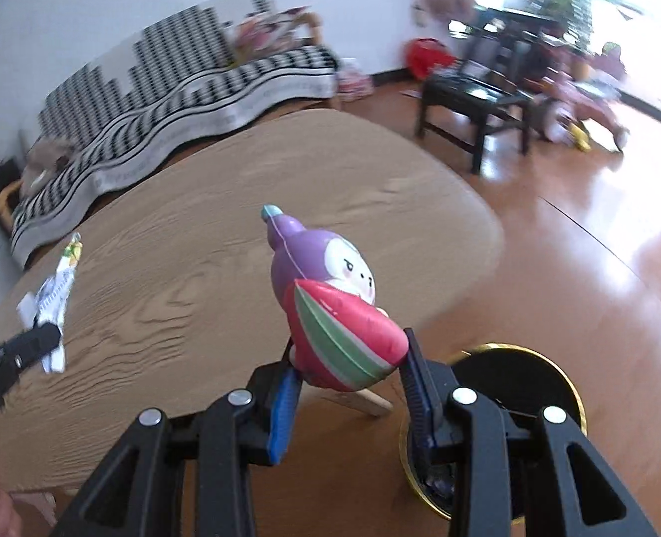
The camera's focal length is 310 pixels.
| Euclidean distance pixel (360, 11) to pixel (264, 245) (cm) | 213.6 |
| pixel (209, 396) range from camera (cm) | 21.2 |
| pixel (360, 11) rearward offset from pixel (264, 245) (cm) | 121.7 |
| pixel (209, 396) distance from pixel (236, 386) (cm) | 2.5 |
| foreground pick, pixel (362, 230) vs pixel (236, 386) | pixel (236, 386) |
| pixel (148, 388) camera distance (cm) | 22.6 |
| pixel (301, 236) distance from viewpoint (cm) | 12.2 |
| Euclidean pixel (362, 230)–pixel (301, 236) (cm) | 17.8 |
